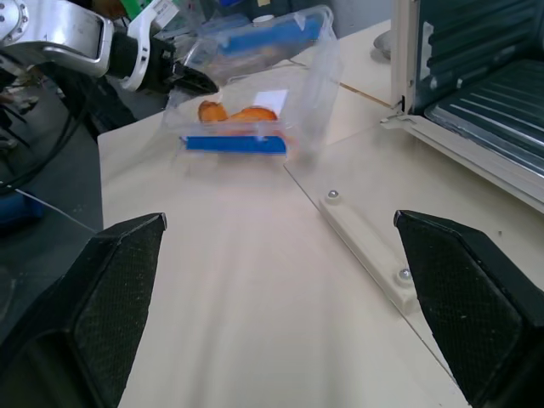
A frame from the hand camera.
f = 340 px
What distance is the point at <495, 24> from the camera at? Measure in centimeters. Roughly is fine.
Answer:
33 cm
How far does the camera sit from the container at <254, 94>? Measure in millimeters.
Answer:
489 mm
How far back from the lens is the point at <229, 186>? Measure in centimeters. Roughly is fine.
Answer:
40 cm
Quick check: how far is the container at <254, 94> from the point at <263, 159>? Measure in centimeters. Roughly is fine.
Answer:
12 cm
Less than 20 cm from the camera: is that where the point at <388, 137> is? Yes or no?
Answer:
No
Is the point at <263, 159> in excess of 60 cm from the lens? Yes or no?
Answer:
No
